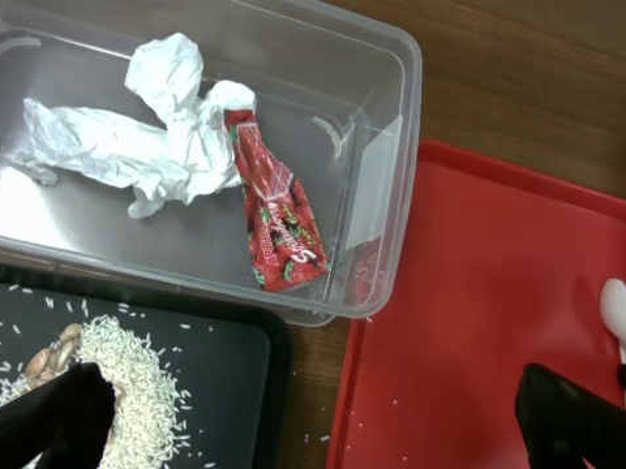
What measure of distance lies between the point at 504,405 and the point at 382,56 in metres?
0.277

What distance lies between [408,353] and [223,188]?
0.189 metres

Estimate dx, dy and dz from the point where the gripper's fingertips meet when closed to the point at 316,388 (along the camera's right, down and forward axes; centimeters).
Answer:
(0.3, 7.7, 20.8)

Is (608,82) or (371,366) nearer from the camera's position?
(371,366)

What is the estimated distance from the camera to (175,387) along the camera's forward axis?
0.283 meters

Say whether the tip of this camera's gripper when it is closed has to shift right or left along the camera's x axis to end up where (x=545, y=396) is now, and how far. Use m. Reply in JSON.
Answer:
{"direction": "right", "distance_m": 0.046}

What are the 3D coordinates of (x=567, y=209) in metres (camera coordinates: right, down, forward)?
(0.234, -0.023, 0.385)

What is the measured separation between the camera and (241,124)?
31.0cm

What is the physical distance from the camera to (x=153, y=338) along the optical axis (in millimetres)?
287

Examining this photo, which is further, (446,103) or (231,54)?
(446,103)

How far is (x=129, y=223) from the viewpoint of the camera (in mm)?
302

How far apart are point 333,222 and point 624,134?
32.8 centimetres

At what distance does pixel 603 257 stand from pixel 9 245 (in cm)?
46.3

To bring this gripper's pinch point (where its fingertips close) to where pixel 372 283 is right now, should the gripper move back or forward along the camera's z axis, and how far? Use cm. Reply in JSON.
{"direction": "forward", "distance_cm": 14.2}

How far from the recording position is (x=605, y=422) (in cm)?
6.7

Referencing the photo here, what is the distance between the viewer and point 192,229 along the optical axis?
1.017 feet

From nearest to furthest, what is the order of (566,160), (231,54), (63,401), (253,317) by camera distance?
1. (63,401)
2. (253,317)
3. (231,54)
4. (566,160)

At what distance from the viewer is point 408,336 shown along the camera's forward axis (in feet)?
1.066

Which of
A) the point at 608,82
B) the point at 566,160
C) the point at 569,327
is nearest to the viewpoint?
the point at 569,327

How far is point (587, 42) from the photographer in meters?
0.446

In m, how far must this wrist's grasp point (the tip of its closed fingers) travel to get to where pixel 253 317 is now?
0.208

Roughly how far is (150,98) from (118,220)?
0.089m

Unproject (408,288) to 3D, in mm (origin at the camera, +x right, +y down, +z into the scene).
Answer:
(76, 43, 334)

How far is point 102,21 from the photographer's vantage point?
317mm

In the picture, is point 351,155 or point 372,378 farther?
point 351,155

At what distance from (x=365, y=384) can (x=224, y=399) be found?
0.331ft

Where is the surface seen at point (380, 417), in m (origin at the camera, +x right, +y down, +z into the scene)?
(0.049, 0.133, 0.306)
